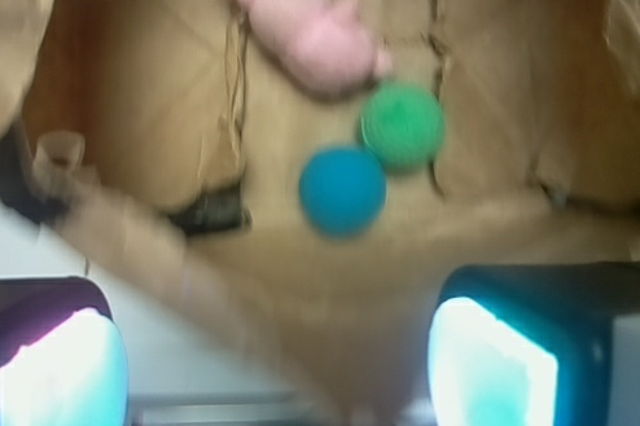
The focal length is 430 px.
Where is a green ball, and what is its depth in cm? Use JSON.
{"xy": [403, 118], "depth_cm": 19.3}
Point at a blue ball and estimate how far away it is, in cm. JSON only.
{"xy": [342, 188], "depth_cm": 19.1}
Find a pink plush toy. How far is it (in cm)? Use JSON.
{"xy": [311, 33], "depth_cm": 18.9}
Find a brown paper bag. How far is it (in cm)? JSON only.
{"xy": [86, 21], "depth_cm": 22.1}
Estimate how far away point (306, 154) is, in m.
0.223
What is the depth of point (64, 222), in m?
0.105
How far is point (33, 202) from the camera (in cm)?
10.3
